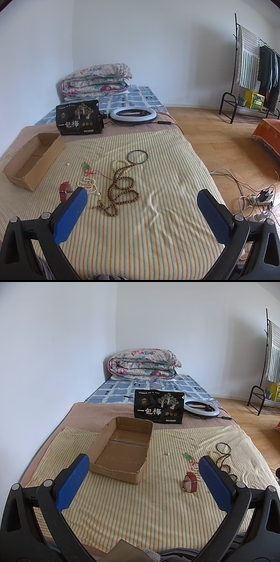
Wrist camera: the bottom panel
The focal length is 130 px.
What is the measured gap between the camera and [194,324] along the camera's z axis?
4.296 feet

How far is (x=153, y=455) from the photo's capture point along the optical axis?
0.457 meters

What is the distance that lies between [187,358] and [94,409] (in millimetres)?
1482

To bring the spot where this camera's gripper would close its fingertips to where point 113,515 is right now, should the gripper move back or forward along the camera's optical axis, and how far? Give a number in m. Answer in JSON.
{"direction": "forward", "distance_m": 0.141}

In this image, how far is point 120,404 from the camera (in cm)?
78.7

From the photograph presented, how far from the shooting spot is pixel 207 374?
5.523 feet

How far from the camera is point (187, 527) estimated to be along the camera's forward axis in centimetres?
23.7

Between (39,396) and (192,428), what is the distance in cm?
71.1

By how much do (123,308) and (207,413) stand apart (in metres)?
1.665

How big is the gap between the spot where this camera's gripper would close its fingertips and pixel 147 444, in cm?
36.5

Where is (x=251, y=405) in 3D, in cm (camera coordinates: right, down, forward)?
(177.7, -24.9, 154.6)

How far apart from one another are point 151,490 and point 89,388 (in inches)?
35.15

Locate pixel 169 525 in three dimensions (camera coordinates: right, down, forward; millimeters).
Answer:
(72, 257, 247)

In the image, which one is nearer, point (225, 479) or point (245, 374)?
point (225, 479)

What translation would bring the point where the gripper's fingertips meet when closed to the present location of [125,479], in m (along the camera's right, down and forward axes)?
(-0.044, 0.129, 0.211)

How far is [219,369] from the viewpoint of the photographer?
1.608 m

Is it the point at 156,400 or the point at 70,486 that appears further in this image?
the point at 156,400

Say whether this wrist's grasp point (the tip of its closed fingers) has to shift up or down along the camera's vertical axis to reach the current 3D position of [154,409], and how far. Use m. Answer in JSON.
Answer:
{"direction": "up", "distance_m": 0.091}

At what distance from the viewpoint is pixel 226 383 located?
171.2 cm

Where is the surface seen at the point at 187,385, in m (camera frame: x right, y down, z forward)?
(0.485, -0.378, 1.269)

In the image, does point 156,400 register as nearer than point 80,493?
No

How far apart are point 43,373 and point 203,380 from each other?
1.926m

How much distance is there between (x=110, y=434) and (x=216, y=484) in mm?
486

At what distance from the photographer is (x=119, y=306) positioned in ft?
4.054

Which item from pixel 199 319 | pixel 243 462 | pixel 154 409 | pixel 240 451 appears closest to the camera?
pixel 243 462

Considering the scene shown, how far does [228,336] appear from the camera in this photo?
4.304 ft

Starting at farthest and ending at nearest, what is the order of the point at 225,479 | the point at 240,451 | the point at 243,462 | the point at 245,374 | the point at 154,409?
the point at 245,374, the point at 154,409, the point at 240,451, the point at 243,462, the point at 225,479
